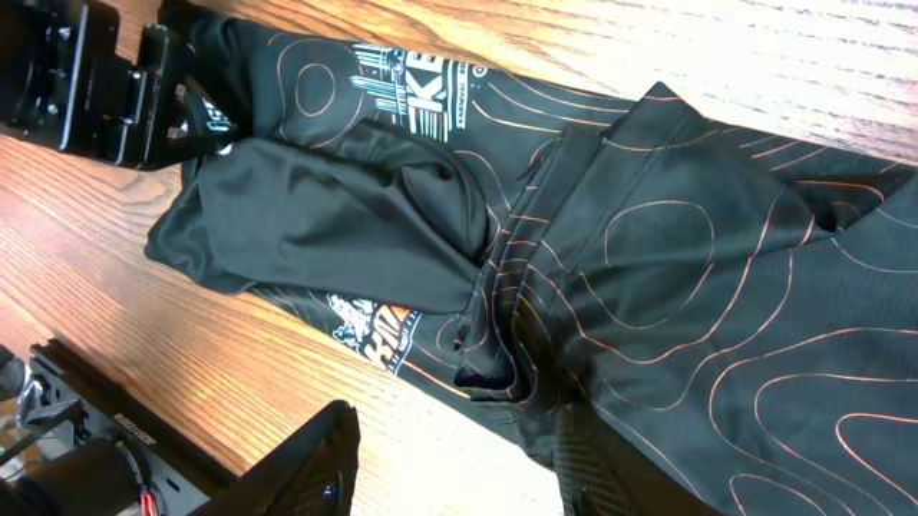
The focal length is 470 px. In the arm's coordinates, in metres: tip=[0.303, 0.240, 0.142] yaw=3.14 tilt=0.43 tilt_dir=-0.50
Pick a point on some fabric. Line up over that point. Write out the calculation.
Fabric: at (620, 257)
Where the gripper would land: (565, 270)
Offset right in the image ≈ 0.024 m
Offset up in the image ≈ 0.009 m
Image right, in the arm's axes = (cos(yaw), sin(yaw)) = (cos(3.14), sin(3.14)) = (-1.000, 0.002)
Image up, in the arm's axes = (-sin(yaw), cos(yaw)) = (-0.002, -1.000)
Move = offset right × image right + offset up × image up = 0.024 × (-1.000, 0.002) + 0.009 × (-0.002, -1.000) = (-0.024, -0.009) m
Goal = tip + move = (0.303, 0.240) + (-0.024, -0.009) = (0.279, 0.231) m
Length of the move = √((-0.024)² + (-0.009)²) = 0.026 m
Lined up before the move (within 0.02 m)? 0.026 ≥ 0.02, so no
